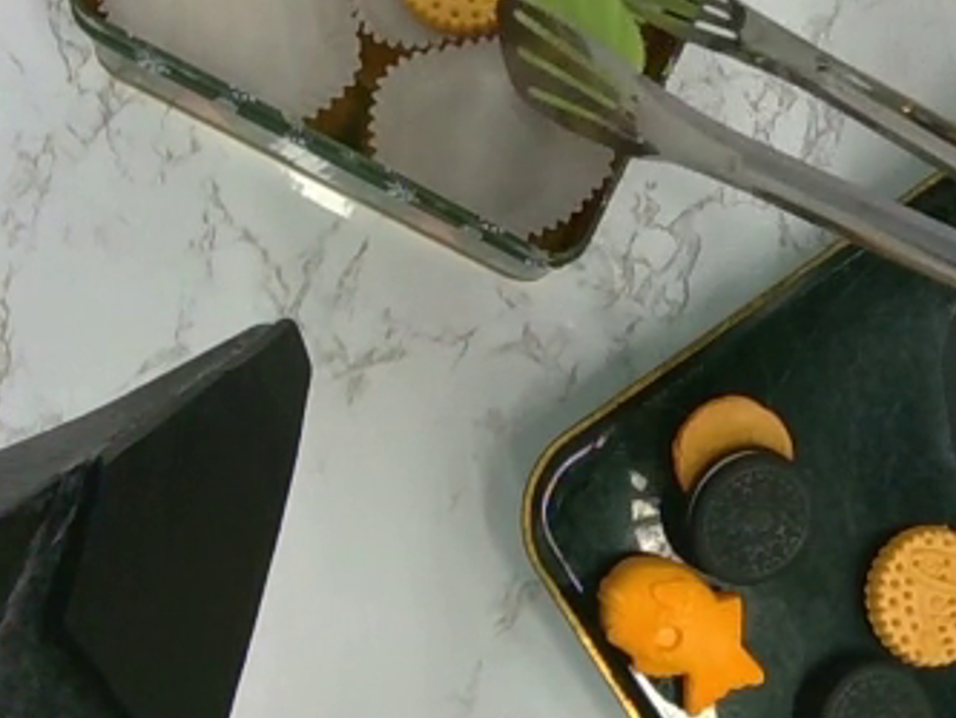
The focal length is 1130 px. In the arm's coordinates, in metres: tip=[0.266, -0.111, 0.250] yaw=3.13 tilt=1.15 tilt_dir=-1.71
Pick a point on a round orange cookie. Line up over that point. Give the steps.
Round orange cookie: at (922, 595)
Going straight down, the gripper lands at: (429, 432)
Offset right in the image: about 0.173 m
Offset up in the image: about -0.056 m
Image right, in the arm's axes = (cos(yaw), sin(yaw)) = (cos(3.13), sin(3.13)) = (-1.000, 0.012)
Image up, in the arm's axes = (-sin(yaw), cos(yaw)) = (-0.012, -1.000)
Move = offset right * image right + offset up * image up = 0.173 * (-1.000, 0.012) + (-0.056) * (-0.012, -1.000) = (-0.172, 0.058) m
New position = tip + move = (0.266, -0.111) + (-0.172, 0.058) = (0.094, -0.053) m
Length of the move = sqrt((-0.172)^2 + 0.058^2) = 0.182 m
Lined up before the move (within 0.02 m)? 0.182 >= 0.02, so no
